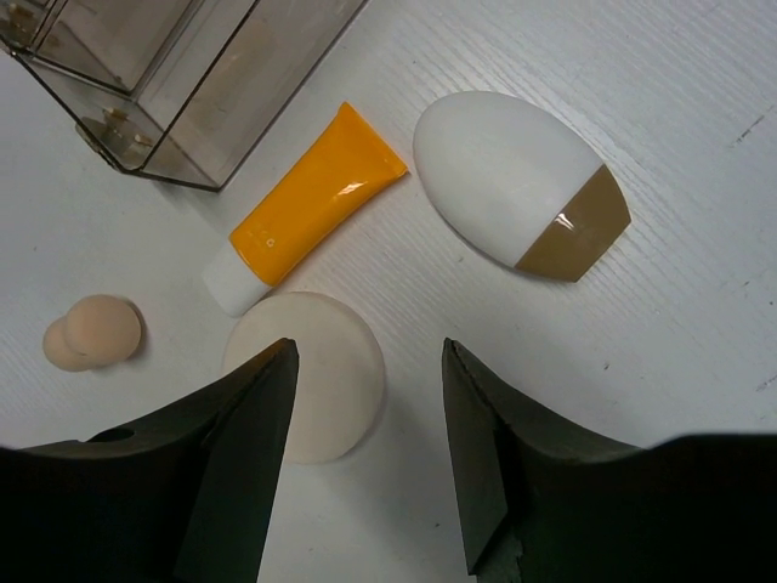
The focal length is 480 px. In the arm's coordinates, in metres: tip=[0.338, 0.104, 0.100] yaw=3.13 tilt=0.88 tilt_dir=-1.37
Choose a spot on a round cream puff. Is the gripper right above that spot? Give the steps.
Round cream puff: at (325, 352)
Going straight down, the gripper lands at: (420, 327)
Offset right in the image ≈ -0.048 m
Offset up in the image ≈ -0.015 m
Image right, in the arm's axes = (cos(yaw), sin(yaw)) = (cos(3.13), sin(3.13)) = (-1.000, 0.012)
Image up, in the arm's axes = (-sin(yaw), cos(yaw)) = (-0.012, -1.000)
Move = offset right × image right + offset up × image up = -0.048 × (-1.000, 0.012) + (-0.015) × (-0.012, -1.000) = (0.048, 0.014) m
New position = tip + move = (0.338, 0.104) + (0.048, 0.014) = (0.386, 0.118) m
Distance to move = √(0.048² + 0.014²) = 0.050 m
Lined up (within 0.02 m)? 0.050 ≥ 0.02, so no
